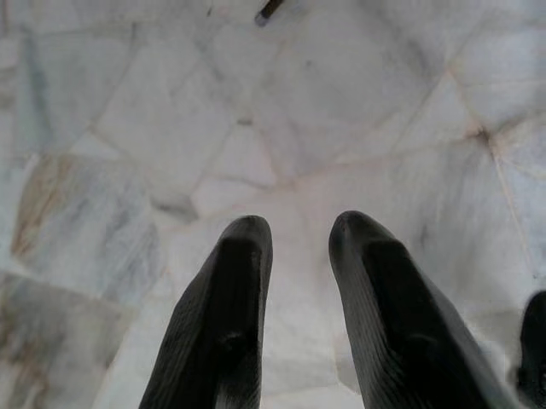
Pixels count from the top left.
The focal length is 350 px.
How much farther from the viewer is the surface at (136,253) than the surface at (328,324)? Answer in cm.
The depth of the surface at (136,253) exceeds that of the surface at (328,324) by 13.8 cm.

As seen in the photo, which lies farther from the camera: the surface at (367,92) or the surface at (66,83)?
In this photo, of the surface at (367,92) and the surface at (66,83), the more distant one is the surface at (66,83).

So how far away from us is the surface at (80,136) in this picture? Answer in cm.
From the lens, the surface at (80,136) is about 87.7 cm away.

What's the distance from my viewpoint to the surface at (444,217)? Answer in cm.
The surface at (444,217) is at a depth of 64.8 cm.

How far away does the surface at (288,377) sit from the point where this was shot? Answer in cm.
Relative to the camera, the surface at (288,377) sits at a depth of 69.2 cm.

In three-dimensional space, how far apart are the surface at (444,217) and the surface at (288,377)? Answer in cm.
The 3D distance between the surface at (444,217) and the surface at (288,377) comes to 43.5 cm.

